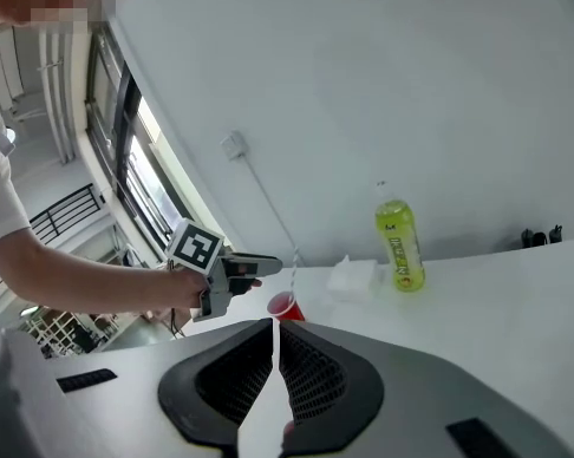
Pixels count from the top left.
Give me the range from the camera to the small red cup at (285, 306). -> The small red cup at (285, 306) is at a depth of 37.3 cm.
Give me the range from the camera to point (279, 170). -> Point (279, 170) is at a depth of 57.3 cm.
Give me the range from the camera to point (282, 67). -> Point (282, 67) is at a depth of 39.3 cm.
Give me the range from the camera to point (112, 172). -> Point (112, 172) is at a depth of 213.1 cm.
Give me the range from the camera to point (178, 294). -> Point (178, 294) is at a depth of 24.0 cm.
